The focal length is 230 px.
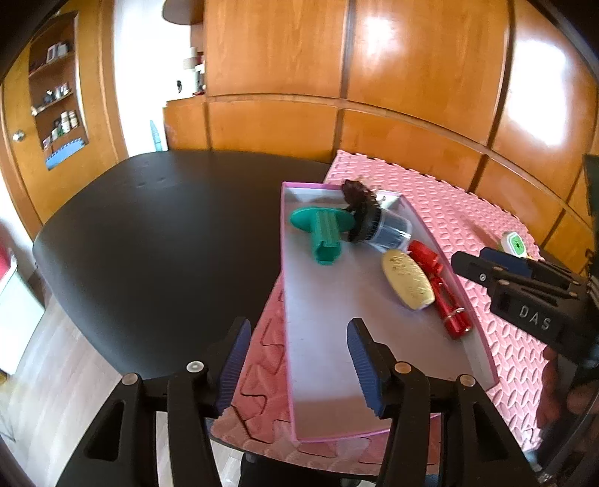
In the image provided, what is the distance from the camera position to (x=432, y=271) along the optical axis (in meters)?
0.22

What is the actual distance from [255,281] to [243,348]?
16.5 cm

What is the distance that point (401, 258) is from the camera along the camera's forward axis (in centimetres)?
22.7

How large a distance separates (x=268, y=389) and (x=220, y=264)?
0.17 meters

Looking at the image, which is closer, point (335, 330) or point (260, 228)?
point (335, 330)

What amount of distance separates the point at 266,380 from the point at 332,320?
0.08 metres

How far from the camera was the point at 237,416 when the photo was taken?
13.9 centimetres

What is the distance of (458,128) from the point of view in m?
0.38

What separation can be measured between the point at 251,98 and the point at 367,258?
524 mm

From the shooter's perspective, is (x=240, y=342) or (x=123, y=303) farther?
(x=123, y=303)

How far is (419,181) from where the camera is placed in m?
0.45

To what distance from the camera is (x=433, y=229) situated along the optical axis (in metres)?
0.33

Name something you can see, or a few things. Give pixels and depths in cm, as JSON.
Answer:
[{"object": "dark table", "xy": [149, 224], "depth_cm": 34.3}, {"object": "pink foam mat", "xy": [431, 194], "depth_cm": 41.0}, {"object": "shallow pink-rimmed box", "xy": [329, 337], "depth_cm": 18.9}]

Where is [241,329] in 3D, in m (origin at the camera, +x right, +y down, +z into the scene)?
(-0.027, 0.032, 0.103)

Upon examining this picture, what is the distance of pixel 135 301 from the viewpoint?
9.24 inches

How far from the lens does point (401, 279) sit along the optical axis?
8.30 inches

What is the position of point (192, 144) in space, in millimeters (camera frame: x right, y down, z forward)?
(-347, -386, 631)

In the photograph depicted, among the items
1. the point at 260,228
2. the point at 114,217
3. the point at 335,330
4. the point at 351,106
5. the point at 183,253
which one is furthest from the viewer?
the point at 351,106
